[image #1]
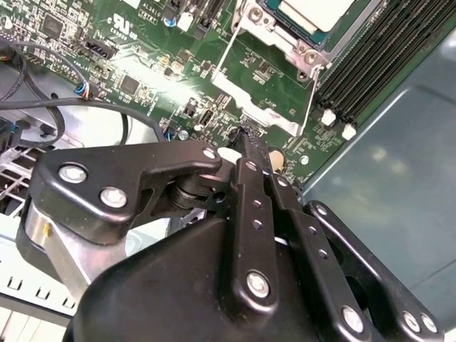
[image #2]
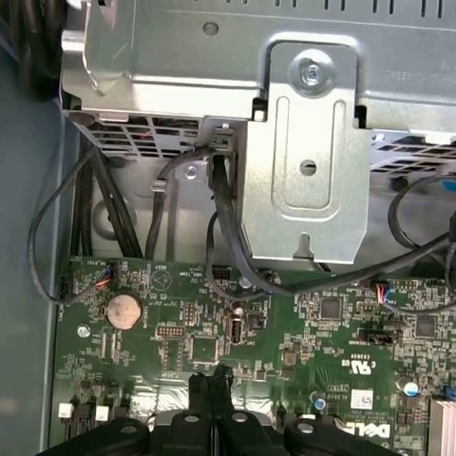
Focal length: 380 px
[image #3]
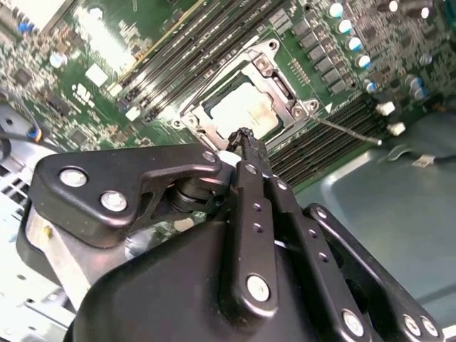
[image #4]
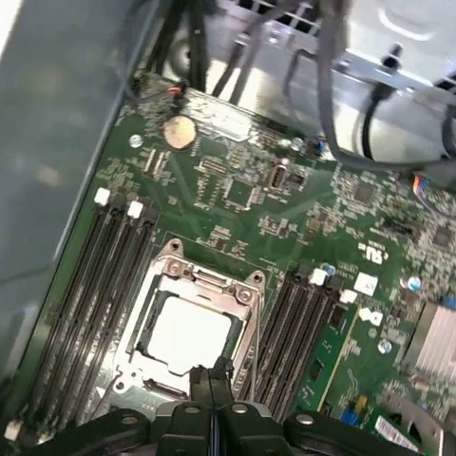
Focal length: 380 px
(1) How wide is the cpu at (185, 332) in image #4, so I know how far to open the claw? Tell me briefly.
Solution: Somewhere near 44 mm.
